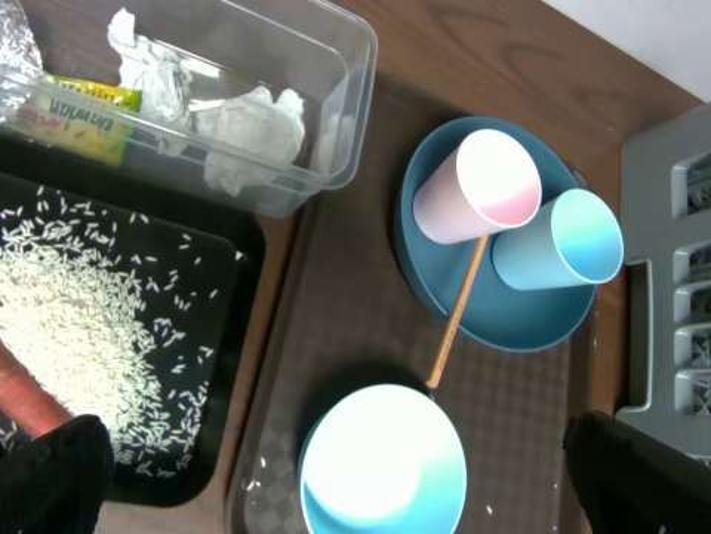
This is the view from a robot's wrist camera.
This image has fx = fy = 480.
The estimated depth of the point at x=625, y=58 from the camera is 615mm.
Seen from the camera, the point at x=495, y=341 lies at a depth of 383mm.
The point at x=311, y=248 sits 379mm from the camera.
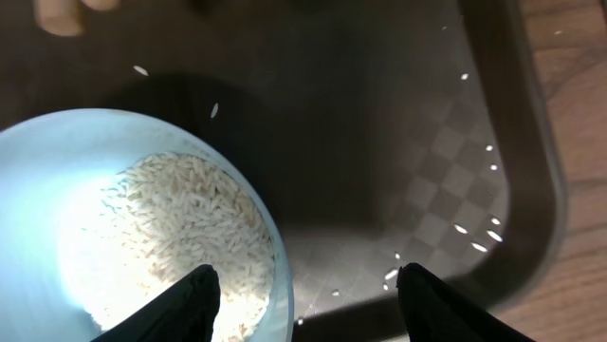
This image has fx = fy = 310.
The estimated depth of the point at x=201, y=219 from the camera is 124mm.
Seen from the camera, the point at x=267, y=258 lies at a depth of 122mm.
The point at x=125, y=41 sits 136mm from the camera.
